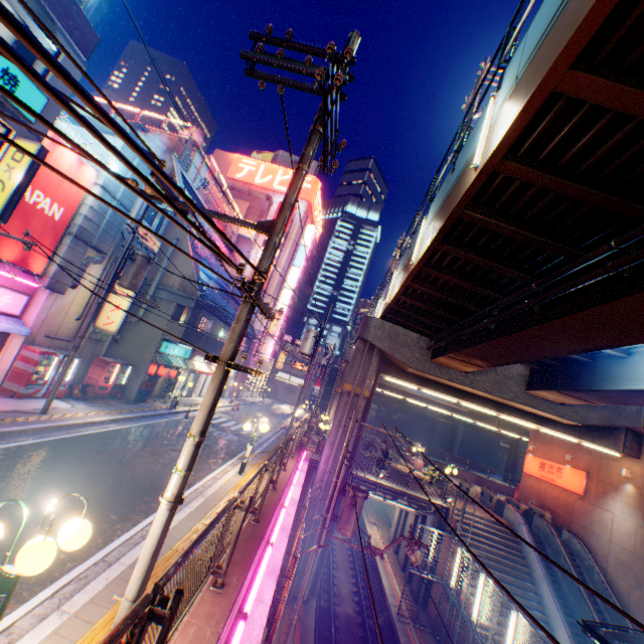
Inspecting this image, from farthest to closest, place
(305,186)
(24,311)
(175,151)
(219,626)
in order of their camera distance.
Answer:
(305,186) → (175,151) → (24,311) → (219,626)

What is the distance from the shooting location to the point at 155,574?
608cm

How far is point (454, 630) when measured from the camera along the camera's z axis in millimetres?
16109

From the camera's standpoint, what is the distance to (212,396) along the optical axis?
416 centimetres

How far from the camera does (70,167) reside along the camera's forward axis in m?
12.9

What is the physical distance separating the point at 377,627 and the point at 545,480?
2762 cm

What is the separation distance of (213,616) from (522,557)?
21625 mm

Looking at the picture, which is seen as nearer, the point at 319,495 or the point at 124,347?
the point at 319,495

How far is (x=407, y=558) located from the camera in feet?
77.8

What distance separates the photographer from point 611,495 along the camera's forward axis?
1934 centimetres

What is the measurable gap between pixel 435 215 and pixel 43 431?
15166 millimetres

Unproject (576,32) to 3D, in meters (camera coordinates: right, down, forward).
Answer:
(3.15, -3.59, 3.99)

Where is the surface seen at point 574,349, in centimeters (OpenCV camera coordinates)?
(772, 85, 987)

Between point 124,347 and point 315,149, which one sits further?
point 124,347

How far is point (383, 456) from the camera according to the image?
2220 centimetres

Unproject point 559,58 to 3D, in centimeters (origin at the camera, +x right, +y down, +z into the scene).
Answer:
(318, -351, 430)

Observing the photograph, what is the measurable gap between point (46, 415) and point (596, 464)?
99.4 feet

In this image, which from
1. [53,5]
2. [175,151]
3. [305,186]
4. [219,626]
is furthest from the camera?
[305,186]

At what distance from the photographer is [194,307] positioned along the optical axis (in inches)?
819

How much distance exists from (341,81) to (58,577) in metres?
9.07

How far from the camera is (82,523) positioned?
131 inches

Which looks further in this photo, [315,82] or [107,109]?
[107,109]

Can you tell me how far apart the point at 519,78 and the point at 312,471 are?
72.2 feet
